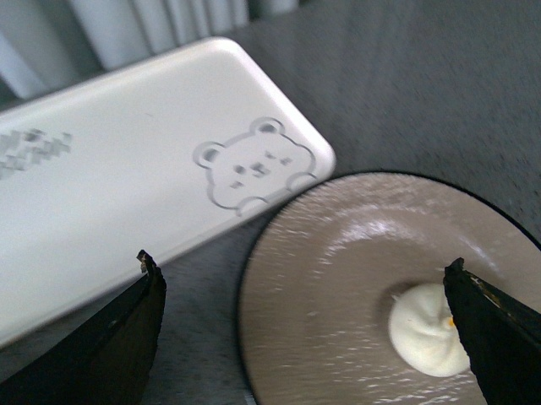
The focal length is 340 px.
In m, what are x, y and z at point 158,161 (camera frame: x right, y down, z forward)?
(-0.121, -0.050, 0.364)

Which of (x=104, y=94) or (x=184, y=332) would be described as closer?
(x=184, y=332)

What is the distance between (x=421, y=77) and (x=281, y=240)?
0.312 m

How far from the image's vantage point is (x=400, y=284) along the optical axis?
25.5 cm

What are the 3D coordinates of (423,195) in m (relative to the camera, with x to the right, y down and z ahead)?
(0.123, -0.010, 0.269)

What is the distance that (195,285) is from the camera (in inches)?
11.17

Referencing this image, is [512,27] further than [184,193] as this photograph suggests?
Yes

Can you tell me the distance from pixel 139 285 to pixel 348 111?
0.359m

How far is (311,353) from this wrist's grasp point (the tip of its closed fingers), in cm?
14.6

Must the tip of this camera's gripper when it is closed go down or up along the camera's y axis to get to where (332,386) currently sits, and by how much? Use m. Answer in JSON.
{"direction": "down", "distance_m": 0.093}

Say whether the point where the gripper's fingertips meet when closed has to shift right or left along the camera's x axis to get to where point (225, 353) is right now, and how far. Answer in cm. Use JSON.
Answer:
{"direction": "left", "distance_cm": 4.3}

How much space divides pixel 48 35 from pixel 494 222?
20.10 inches

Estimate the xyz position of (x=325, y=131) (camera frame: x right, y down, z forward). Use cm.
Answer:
(6.2, -8.7, 38.1)

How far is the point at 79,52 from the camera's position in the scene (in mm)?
436

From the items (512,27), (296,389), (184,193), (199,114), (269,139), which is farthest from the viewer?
(512,27)

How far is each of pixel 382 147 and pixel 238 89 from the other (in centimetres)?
19.2

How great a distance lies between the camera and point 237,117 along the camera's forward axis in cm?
39.7

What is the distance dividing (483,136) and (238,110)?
0.275 m

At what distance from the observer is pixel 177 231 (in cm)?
31.2

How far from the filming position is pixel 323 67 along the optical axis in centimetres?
44.2

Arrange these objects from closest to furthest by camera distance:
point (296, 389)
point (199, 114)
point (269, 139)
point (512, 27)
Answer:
point (296, 389) → point (269, 139) → point (199, 114) → point (512, 27)

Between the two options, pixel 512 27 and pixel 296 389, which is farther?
pixel 512 27

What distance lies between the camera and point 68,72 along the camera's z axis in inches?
17.38

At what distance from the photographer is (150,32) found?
1.431 feet

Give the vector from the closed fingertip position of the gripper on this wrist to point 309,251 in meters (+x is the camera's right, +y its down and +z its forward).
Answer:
(0.021, 0.012, 0.157)

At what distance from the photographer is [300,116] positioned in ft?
1.239

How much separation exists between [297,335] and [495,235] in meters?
0.165
